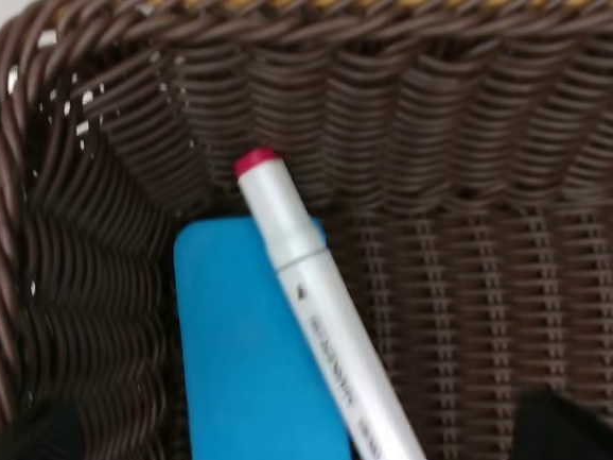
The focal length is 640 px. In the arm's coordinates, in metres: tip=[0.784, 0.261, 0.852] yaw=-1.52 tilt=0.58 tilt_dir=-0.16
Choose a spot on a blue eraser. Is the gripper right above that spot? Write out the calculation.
Blue eraser: pixel (242, 393)
Where the gripper would land: (242, 388)
Gap right in the picture ≈ 0.000 m
Gap up in the picture ≈ -0.002 m
Picture right, in the arm's axes = (cos(yaw), sin(yaw)) = (cos(-1.52), sin(-1.52)) = (0.051, -0.999)
Picture up, in the arm's axes = (-sin(yaw), cos(yaw)) = (0.999, 0.051)
Move = gap right · picture right + gap up · picture up = 0.000 · (0.051, -0.999) + (-0.002) · (0.999, 0.051) = (-0.002, 0.000) m
Goal = tip + move = (0.784, 0.261) + (-0.002, 0.000) = (0.782, 0.261) m
Distance to move = √((-0.002)² + 0.000²) = 0.002 m
Lined up (within 0.02 m)? 0.002 < 0.02, so yes
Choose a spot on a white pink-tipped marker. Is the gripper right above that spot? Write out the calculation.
White pink-tipped marker: pixel (328, 330)
Where the gripper would land: (242, 388)
Gap right in the picture ≈ 0.030 m
Gap up in the picture ≈ 0.021 m
Picture right, in the arm's axes = (cos(yaw), sin(yaw)) = (cos(-1.52), sin(-1.52)) = (0.051, -0.999)
Picture up, in the arm's axes = (-sin(yaw), cos(yaw)) = (0.999, 0.051)
Move = gap right · picture right + gap up · picture up = 0.030 · (0.051, -0.999) + 0.021 · (0.999, 0.051) = (0.023, -0.029) m
Goal = tip + move = (0.784, 0.261) + (0.023, -0.029) = (0.807, 0.232) m
Distance to move = √(0.023² + (-0.029)²) = 0.037 m
Lined up (within 0.02 m)? 0.037 ≥ 0.02, so no
